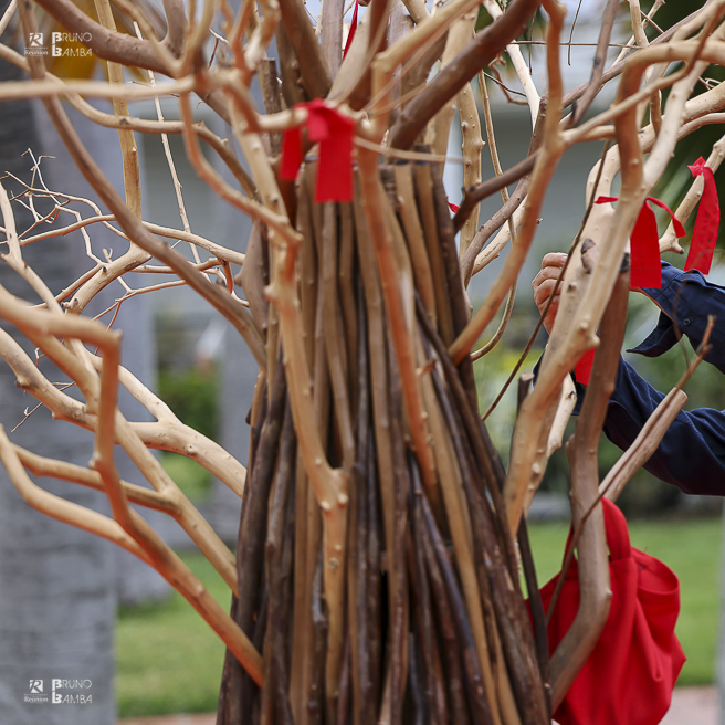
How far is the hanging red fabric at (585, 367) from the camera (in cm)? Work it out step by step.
Opposite edges: (589, 349), (581, 384)
Physical size ≈ 5.2 cm
Apparent size = √((589 − 581)² + (384 − 349)²) = 36 px
Focal length ≈ 4840 px
Distance from the camera = focal length × physical size / apparent size = 4840 × 5.2 / 36 = 699.1 cm
